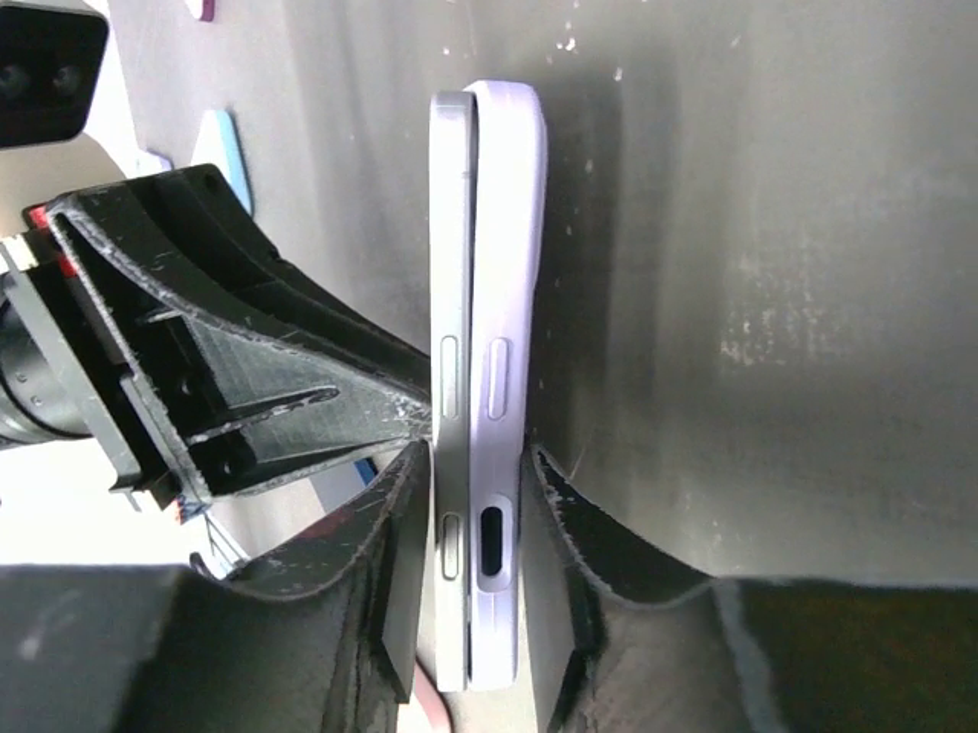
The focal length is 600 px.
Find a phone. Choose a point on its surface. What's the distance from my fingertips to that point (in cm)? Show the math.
Where the fingertips would meet: pixel (473, 452), depth ≈ 14.9 cm
Phone: pixel (453, 125), depth ≈ 11.3 cm
Forward = object depth - fingertip depth = 11.3 - 14.9 = -3.6 cm
Right of the fingertips ≈ -0.3 cm
Down from the fingertips ≈ -6.7 cm
Straight-line distance = √(forward² + right² + down²) = √((-3.6)² + (-0.3)² + (-6.7)²) = 7.6 cm
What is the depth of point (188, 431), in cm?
18.0
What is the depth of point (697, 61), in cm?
11.5
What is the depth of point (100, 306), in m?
0.162
